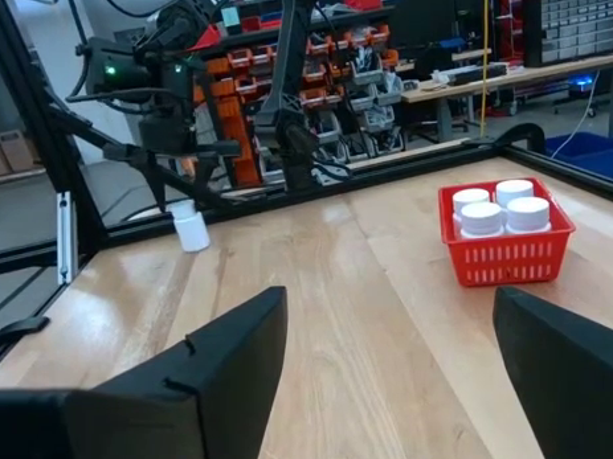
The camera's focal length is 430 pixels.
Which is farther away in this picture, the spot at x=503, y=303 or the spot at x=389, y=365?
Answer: spot at x=389, y=365
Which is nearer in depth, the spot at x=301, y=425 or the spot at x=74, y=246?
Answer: spot at x=301, y=425
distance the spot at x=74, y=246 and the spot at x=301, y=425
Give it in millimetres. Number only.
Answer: 536
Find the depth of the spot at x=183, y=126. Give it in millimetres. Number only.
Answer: 589
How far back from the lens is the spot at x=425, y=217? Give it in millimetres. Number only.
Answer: 578
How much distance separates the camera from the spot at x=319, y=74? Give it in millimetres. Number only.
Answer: 2226
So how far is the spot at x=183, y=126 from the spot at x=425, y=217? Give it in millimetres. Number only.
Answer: 351
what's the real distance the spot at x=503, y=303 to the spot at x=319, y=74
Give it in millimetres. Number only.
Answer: 2285
